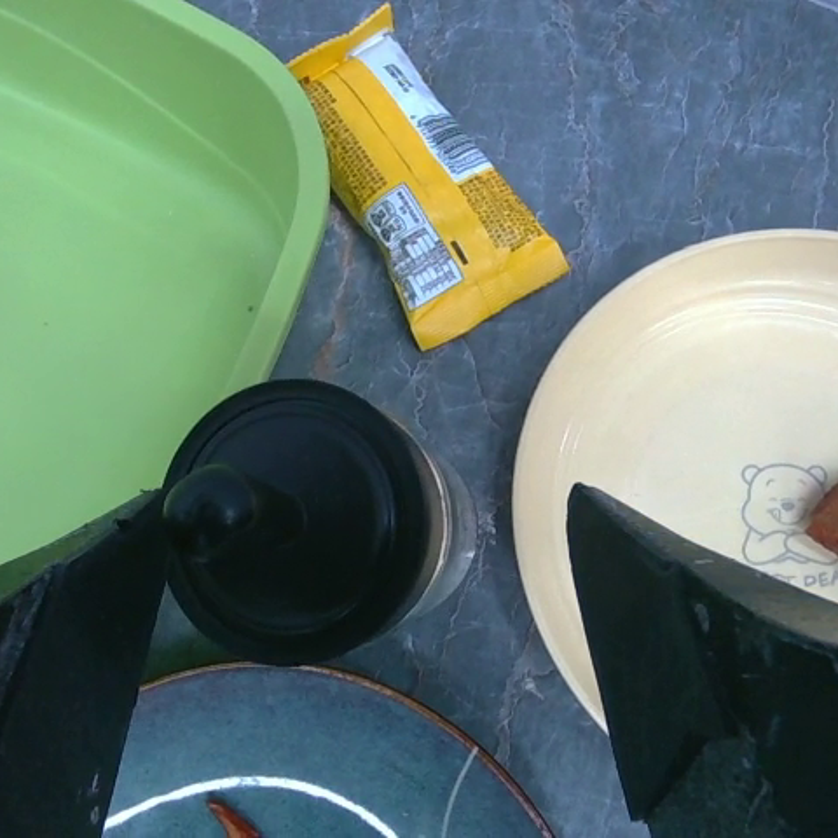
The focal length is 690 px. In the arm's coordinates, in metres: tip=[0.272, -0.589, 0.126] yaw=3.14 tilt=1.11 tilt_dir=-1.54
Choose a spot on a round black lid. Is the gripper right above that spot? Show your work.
Round black lid: at (294, 501)
Going straight down, the gripper lands at: (366, 510)
Offset right in the image ≈ -0.008 m
Offset up in the image ≈ -0.003 m
Image right, in the arm's axes = (cos(yaw), sin(yaw)) = (cos(3.14), sin(3.14)) = (-1.000, 0.002)
Image up, in the arm's axes = (-sin(yaw), cos(yaw)) = (-0.002, -1.000)
Move = offset right · image right + offset up · image up = -0.008 · (-1.000, 0.002) + (-0.003) · (-0.002, -1.000) = (0.008, 0.003) m
Goal = tip + move = (0.272, -0.589) + (0.008, 0.003) = (0.280, -0.586) m
Distance to move = √(0.008² + 0.003²) = 0.009 m
Lined up (within 0.02 m)? 0.009 < 0.02, so yes
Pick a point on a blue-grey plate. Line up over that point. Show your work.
Blue-grey plate: at (315, 751)
Going straight down, the gripper lands at: (366, 510)
Offset right in the image ≈ -0.026 m
Offset up in the image ≈ -0.070 m
Image right, in the arm's axes = (cos(yaw), sin(yaw)) = (cos(3.14), sin(3.14)) = (-1.000, 0.002)
Image up, in the arm's axes = (-sin(yaw), cos(yaw)) = (-0.002, -1.000)
Move = offset right · image right + offset up · image up = -0.026 · (-1.000, 0.002) + (-0.070) · (-0.002, -1.000) = (0.026, 0.070) m
Goal = tip + move = (0.272, -0.589) + (0.026, 0.070) = (0.298, -0.519) m
Distance to move = √(0.026² + 0.070²) = 0.075 m
Lined up before moving (within 0.02 m)? 0.075 ≥ 0.02, so no
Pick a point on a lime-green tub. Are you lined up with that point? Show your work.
Lime-green tub: at (70, 192)
Going straight down, the gripper lands at: (366, 510)
Offset right in the image ≈ -0.133 m
Offset up in the image ≈ 0.147 m
Image right, in the arm's axes = (cos(yaw), sin(yaw)) = (cos(3.14), sin(3.14)) = (-1.000, 0.002)
Image up, in the arm's axes = (-sin(yaw), cos(yaw)) = (-0.002, -1.000)
Move = offset right · image right + offset up · image up = -0.133 · (-1.000, 0.002) + 0.147 · (-0.002, -1.000) = (0.133, -0.147) m
Goal = tip + move = (0.272, -0.589) + (0.133, -0.147) = (0.405, -0.736) m
Distance to move = √(0.133² + (-0.147)²) = 0.198 m
Lined up (within 0.02 m)? 0.198 ≥ 0.02, so no
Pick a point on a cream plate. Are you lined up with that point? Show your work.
Cream plate: at (748, 374)
Going straight down, the gripper lands at: (366, 510)
Offset right in the image ≈ 0.133 m
Offset up in the image ≈ 0.059 m
Image right, in the arm's axes = (cos(yaw), sin(yaw)) = (cos(3.14), sin(3.14)) = (-1.000, 0.002)
Image up, in the arm's axes = (-sin(yaw), cos(yaw)) = (-0.002, -1.000)
Move = offset right · image right + offset up · image up = 0.133 · (-1.000, 0.002) + 0.059 · (-0.002, -1.000) = (-0.133, -0.059) m
Goal = tip + move = (0.272, -0.589) + (-0.133, -0.059) = (0.139, -0.648) m
Distance to move = √((-0.133)² + (-0.059)²) = 0.145 m
Lined up (within 0.02 m)? 0.145 ≥ 0.02, so no
